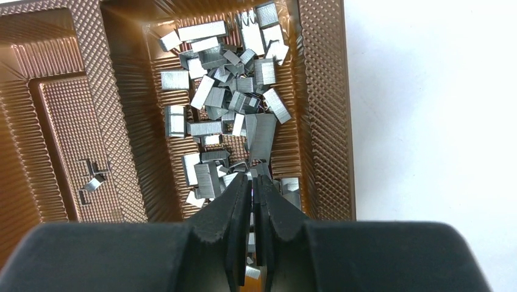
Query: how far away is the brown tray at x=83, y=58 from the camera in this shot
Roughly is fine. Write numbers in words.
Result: fourteen centimetres
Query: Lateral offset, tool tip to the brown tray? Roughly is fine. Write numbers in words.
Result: left nine centimetres
